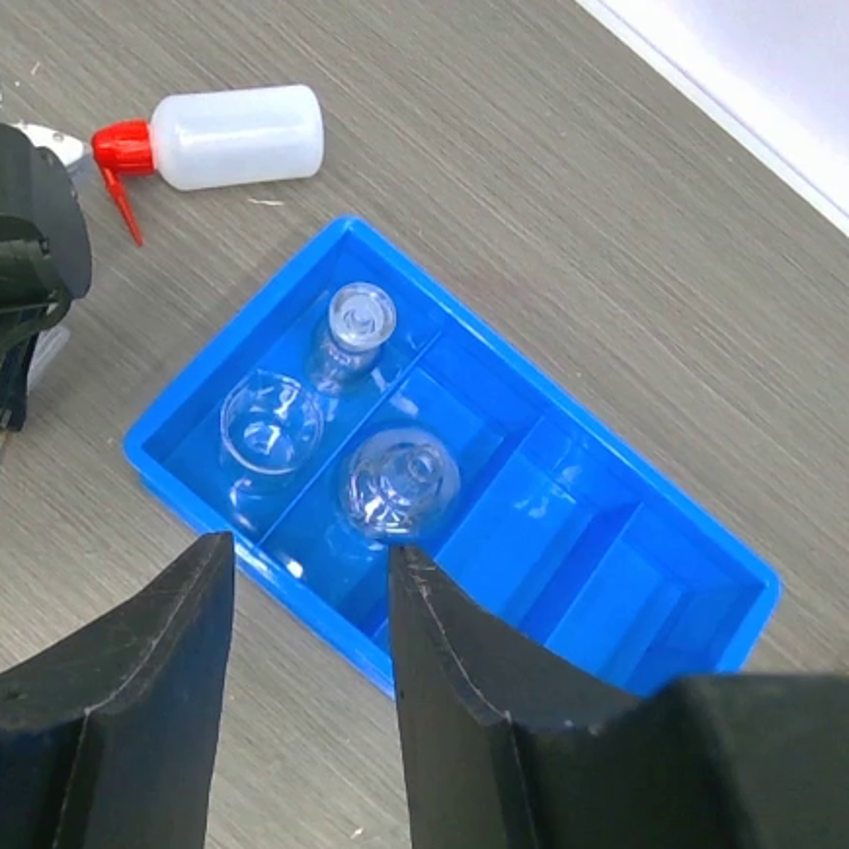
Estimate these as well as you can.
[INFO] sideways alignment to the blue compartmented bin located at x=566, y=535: Right 0.168 metres.
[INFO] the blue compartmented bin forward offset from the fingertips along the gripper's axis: 0.215 metres.
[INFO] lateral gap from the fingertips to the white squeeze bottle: Left 0.038 metres.
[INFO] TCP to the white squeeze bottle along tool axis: 0.398 metres.
